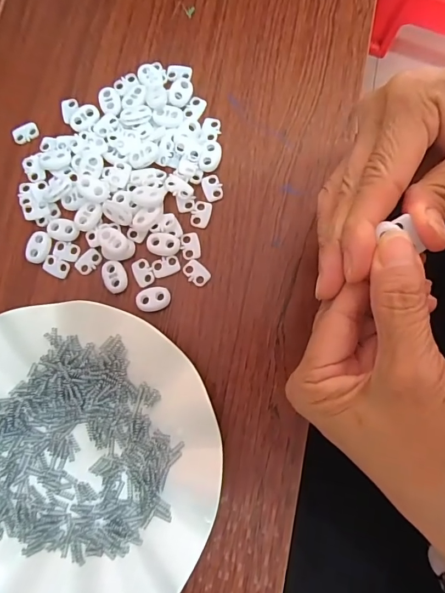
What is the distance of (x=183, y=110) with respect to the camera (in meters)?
0.284

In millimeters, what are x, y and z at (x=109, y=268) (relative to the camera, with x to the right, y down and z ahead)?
(-77, -19, 270)

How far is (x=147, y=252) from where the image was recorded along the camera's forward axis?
0.894ft

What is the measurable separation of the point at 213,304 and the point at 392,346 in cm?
13.3

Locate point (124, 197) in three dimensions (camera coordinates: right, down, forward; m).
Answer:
(-0.068, -0.069, 0.278)

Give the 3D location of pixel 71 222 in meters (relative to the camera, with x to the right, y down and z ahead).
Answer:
(-0.106, -0.051, 0.277)

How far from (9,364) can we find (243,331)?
15.2 centimetres

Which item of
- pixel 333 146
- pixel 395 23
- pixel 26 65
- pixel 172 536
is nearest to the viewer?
pixel 172 536

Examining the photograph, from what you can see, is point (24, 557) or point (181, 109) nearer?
point (24, 557)

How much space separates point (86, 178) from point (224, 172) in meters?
0.094

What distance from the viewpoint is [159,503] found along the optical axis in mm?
235

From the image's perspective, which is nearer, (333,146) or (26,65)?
(333,146)

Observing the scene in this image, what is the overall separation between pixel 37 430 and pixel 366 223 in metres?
0.229

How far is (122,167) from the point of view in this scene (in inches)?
11.07

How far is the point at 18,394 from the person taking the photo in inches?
9.96

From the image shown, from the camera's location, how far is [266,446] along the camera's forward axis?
0.813 ft

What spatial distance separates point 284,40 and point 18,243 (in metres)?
0.243

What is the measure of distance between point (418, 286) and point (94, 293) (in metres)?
0.200

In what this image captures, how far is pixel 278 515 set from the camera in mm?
242

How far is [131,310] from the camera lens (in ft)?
0.876

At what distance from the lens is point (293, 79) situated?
0.289 metres

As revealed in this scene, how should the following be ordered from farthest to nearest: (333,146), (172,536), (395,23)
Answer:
1. (395,23)
2. (333,146)
3. (172,536)
